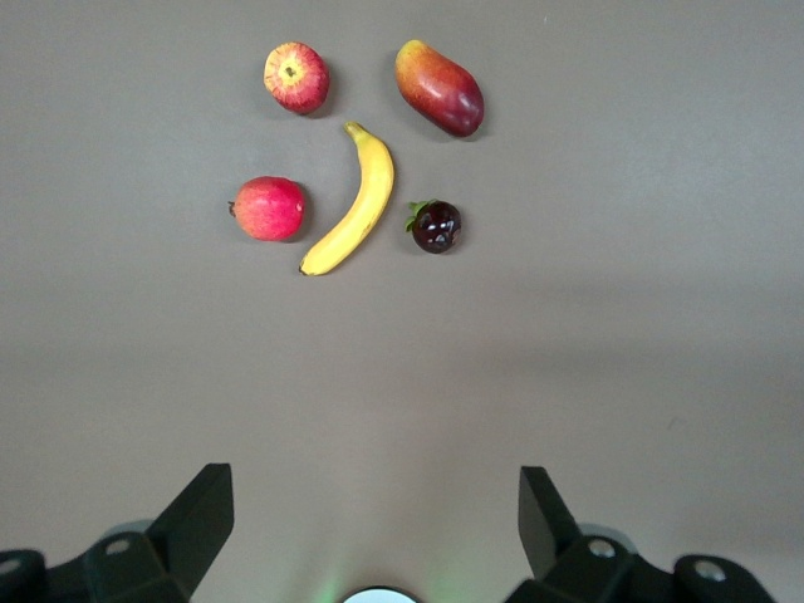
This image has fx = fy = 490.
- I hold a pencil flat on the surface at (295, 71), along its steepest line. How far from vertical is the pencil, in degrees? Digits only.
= 87
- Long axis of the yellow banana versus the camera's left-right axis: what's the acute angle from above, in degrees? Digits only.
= 71
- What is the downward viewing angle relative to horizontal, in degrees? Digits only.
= 79
